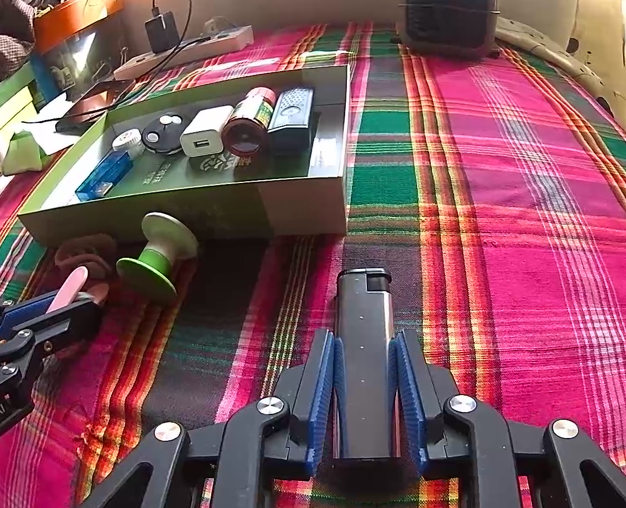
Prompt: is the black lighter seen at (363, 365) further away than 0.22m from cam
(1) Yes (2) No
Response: 2

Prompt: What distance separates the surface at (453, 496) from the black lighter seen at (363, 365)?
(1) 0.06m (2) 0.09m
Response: 1

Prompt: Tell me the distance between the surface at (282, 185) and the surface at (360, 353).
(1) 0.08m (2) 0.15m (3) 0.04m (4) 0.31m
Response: 1

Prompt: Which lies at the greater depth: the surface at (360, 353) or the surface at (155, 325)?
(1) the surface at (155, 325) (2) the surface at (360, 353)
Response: 1

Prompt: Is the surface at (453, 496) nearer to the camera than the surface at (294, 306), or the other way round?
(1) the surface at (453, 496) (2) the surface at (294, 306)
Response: 1

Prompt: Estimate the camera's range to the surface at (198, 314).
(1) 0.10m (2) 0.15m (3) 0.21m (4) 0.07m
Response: 2

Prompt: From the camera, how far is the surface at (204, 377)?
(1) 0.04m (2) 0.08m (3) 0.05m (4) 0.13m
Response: 4

